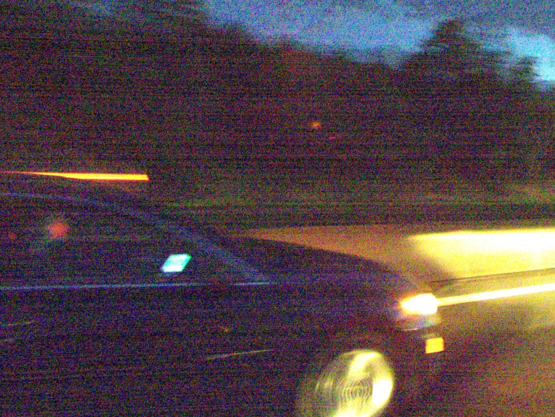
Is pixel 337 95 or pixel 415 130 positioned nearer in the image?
pixel 337 95

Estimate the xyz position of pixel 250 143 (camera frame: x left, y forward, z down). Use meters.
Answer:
(1.70, 32.73, -4.12)

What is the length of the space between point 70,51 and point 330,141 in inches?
618

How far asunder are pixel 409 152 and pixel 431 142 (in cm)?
230

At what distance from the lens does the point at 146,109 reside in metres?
29.0

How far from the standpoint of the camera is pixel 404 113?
35.2 meters

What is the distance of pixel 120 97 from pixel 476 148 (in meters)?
27.4

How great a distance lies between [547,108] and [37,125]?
37.3 meters

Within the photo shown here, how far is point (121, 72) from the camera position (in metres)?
26.3

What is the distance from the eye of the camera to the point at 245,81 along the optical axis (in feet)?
108

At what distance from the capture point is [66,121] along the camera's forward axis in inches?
1070

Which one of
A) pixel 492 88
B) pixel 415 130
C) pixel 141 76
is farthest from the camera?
pixel 492 88

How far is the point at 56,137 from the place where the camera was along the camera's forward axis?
2693cm

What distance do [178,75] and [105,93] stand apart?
750cm

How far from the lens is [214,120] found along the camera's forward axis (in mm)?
33128

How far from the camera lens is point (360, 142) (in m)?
33.3

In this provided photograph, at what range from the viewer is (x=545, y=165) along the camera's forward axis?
135 feet

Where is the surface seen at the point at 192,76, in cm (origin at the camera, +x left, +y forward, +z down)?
(491, 2966, -748)

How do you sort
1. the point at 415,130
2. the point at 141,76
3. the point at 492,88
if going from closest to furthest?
1. the point at 141,76
2. the point at 415,130
3. the point at 492,88

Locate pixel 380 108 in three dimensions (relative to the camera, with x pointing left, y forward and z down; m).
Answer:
(-7.59, 34.99, -7.05)

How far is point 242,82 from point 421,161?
14078 mm

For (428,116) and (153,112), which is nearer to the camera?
(153,112)

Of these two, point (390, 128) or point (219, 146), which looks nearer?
point (219, 146)
